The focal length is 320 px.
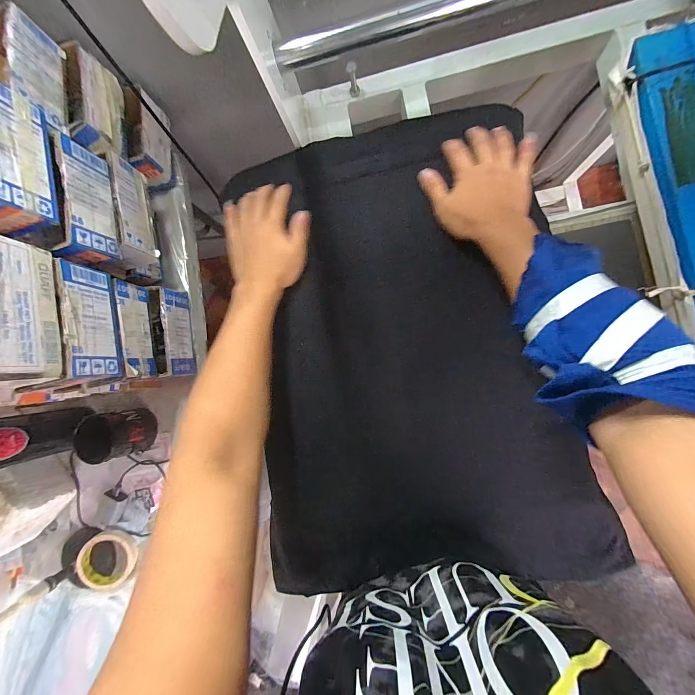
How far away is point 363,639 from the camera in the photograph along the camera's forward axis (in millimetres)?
249

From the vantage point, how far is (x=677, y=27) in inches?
13.66

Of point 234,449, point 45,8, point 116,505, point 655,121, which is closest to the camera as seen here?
point 234,449

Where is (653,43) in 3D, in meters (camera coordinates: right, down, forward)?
(0.341, -0.340, 0.352)

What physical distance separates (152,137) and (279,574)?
2.487ft

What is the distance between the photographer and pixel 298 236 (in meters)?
0.428

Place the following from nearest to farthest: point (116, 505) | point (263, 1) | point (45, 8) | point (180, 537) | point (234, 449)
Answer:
point (180, 537) → point (234, 449) → point (263, 1) → point (45, 8) → point (116, 505)

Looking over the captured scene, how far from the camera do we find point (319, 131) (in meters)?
0.571

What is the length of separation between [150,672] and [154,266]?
60.3 centimetres

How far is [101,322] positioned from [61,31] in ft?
1.528

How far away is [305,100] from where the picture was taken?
572 millimetres

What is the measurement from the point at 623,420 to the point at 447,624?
0.222m

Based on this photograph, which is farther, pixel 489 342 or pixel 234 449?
pixel 489 342

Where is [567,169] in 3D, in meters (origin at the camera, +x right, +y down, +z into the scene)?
(0.707, -0.574, 1.022)

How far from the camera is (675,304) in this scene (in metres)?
0.367

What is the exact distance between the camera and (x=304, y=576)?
0.441 metres

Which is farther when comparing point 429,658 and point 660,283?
point 660,283

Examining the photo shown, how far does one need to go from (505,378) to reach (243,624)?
13.89 inches

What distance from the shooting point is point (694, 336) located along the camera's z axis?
351 mm

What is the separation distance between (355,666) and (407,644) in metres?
0.050

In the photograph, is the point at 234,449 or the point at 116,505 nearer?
the point at 234,449

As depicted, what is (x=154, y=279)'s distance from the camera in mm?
602

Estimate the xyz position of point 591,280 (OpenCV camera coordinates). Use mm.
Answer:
(212, -59, 280)
